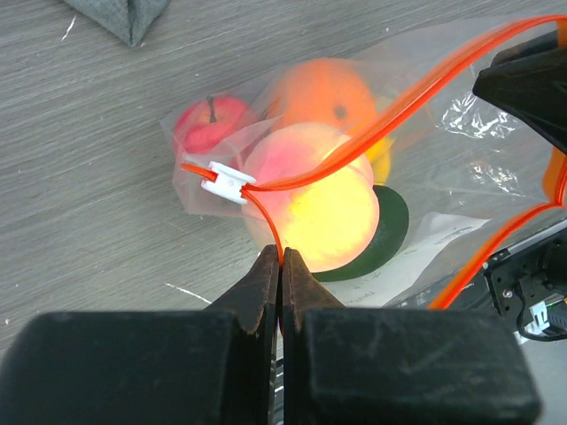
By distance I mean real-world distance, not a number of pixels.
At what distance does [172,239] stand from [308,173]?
214 millimetres

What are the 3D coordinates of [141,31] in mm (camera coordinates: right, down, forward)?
(-124, -160, 301)

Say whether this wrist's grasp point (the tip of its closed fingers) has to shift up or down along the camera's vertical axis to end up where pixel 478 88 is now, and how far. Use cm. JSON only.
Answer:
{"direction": "up", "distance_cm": 8.0}

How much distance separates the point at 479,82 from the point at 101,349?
0.196 meters

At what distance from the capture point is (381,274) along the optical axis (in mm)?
393

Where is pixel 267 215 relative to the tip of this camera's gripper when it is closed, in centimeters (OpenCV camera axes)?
(-0.6, -1.6, 2.4)

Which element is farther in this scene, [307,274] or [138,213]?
[138,213]

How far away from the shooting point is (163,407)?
3.0 centimetres

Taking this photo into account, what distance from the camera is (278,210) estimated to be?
171mm

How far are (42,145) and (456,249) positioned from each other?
1.468ft

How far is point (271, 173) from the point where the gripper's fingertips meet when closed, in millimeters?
45

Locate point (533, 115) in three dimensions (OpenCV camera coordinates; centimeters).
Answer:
(11.9, -4.7, 16.3)

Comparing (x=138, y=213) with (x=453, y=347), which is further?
(x=138, y=213)

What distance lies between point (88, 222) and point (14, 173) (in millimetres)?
73

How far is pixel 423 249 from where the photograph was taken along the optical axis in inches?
15.88

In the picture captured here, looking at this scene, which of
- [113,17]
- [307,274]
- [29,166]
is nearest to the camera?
[307,274]

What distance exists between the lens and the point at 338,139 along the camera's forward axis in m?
0.176

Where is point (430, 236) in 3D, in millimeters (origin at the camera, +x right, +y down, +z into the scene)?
(171, 27, 404)

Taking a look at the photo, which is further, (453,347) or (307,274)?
(307,274)

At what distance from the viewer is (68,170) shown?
12.29 inches

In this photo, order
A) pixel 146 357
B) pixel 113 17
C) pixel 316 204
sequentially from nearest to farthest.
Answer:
pixel 146 357 → pixel 316 204 → pixel 113 17

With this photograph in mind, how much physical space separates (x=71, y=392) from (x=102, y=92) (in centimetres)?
34.2

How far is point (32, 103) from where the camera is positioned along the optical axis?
0.301m

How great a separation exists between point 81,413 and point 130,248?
0.329 meters

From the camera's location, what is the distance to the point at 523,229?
1.431 feet

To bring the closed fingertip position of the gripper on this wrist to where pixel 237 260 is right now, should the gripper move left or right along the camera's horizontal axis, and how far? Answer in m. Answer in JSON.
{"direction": "left", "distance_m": 0.044}

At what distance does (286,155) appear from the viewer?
176mm
